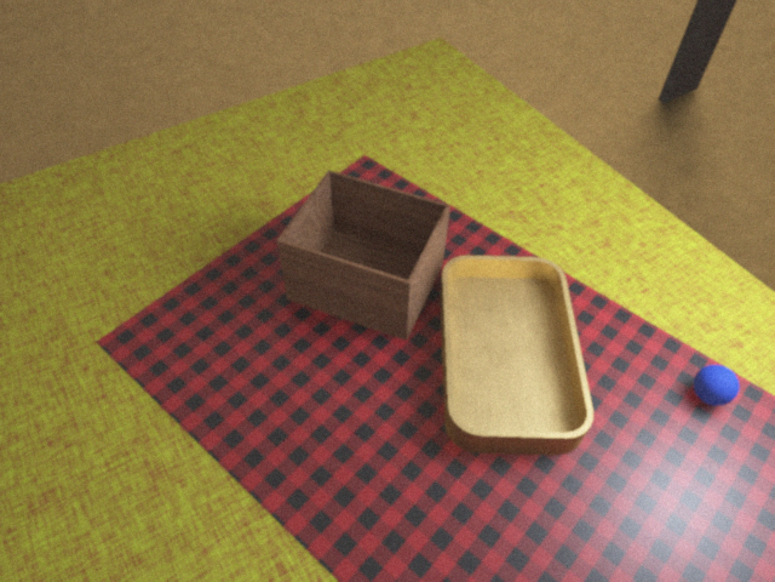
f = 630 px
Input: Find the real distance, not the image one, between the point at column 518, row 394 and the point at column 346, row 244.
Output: 27.0 cm
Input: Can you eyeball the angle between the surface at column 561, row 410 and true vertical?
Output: 90 degrees
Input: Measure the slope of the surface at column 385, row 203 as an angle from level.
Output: 90 degrees
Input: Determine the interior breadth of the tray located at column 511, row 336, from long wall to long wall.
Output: 12.3 cm
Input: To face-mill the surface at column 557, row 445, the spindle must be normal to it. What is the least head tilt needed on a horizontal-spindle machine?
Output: 0 degrees
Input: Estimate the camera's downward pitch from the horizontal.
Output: 51 degrees
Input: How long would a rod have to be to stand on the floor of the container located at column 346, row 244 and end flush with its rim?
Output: 9.1 cm
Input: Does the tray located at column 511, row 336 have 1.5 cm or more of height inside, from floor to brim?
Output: Yes
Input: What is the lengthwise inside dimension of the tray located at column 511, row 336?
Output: 20.7 cm
